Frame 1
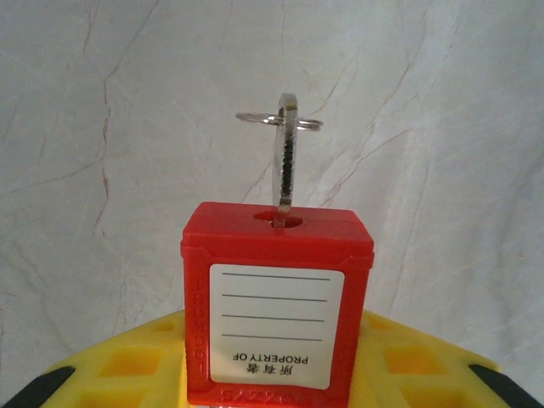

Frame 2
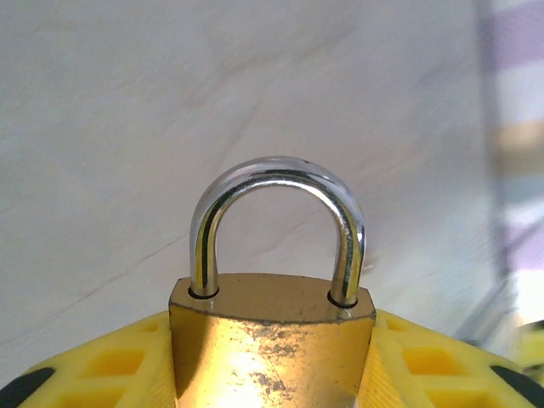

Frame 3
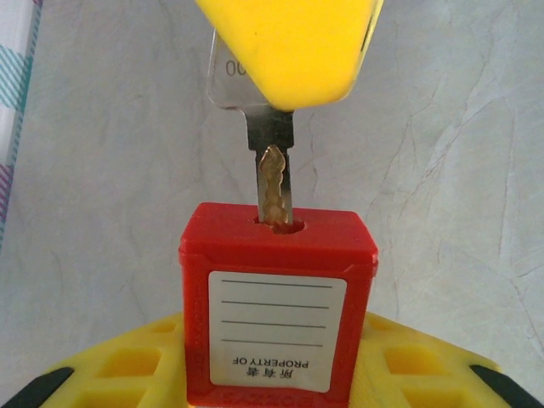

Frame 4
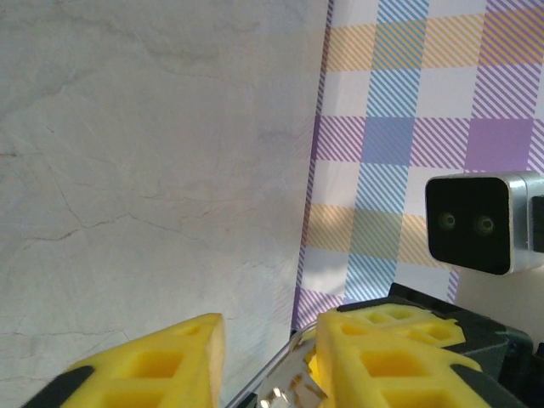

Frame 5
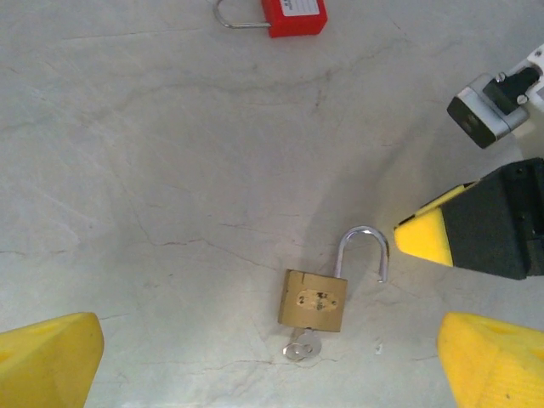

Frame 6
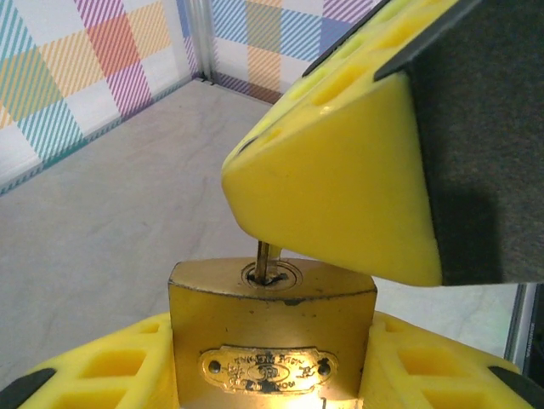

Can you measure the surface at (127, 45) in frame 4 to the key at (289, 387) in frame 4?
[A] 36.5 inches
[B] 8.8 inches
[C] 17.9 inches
B
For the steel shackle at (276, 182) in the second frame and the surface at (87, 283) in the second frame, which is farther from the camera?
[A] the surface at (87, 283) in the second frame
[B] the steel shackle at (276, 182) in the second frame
A
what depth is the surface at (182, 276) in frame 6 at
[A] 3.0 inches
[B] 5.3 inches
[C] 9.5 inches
A
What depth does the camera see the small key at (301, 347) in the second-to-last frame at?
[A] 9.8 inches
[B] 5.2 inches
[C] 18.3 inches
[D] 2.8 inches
A
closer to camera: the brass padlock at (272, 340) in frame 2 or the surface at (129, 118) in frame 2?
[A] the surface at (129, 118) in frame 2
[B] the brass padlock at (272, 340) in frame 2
B
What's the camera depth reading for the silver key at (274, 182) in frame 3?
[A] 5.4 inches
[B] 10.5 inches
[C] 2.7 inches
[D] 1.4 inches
C
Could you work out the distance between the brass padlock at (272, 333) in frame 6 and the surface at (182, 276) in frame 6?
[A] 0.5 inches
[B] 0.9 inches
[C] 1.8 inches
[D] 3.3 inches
B
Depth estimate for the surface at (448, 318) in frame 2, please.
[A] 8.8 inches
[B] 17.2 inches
B
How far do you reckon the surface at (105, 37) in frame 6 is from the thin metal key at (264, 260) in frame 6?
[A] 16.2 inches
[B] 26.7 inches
B
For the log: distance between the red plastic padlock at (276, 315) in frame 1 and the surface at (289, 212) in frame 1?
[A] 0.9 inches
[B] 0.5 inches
A
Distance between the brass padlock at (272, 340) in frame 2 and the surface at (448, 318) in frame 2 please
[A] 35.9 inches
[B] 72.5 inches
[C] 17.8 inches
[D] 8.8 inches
C
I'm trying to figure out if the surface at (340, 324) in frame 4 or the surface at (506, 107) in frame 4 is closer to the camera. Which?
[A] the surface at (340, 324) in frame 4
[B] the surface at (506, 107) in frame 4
A
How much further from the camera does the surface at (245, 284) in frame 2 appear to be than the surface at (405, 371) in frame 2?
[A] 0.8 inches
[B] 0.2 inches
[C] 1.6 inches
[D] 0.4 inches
A
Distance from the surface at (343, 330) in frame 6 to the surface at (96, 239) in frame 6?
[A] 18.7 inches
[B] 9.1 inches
A
